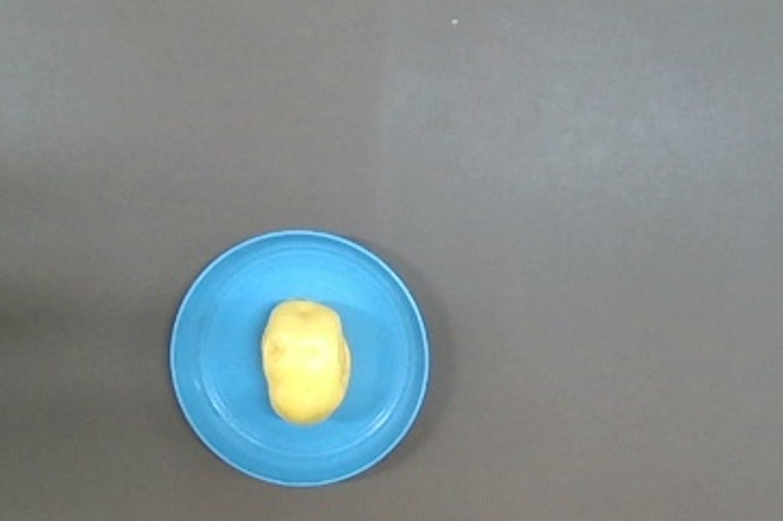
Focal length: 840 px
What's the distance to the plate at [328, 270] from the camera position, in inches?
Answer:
About 25.4 in
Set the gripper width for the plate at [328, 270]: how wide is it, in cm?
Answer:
About 20.0 cm
